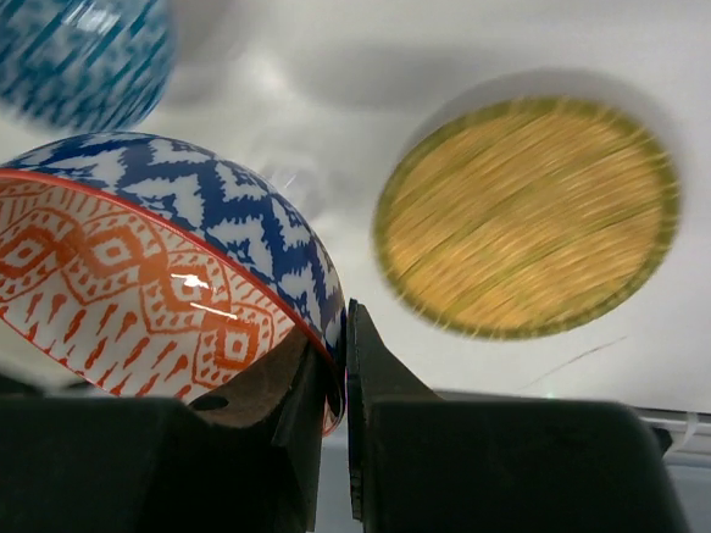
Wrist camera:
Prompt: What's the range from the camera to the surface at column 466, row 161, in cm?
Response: 27.2

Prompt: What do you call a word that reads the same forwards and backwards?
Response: A palindrome

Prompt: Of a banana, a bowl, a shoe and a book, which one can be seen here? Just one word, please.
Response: Bowl

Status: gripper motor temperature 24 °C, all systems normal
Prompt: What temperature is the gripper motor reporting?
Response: 24 °C

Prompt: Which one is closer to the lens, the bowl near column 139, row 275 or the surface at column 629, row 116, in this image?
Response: bowl near column 139, row 275

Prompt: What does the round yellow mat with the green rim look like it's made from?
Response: Woven straw or bamboo-like fibre

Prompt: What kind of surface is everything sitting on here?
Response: The things are on a smooth, white, slightly shiny surface.

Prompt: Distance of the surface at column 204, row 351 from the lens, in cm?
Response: 17.4

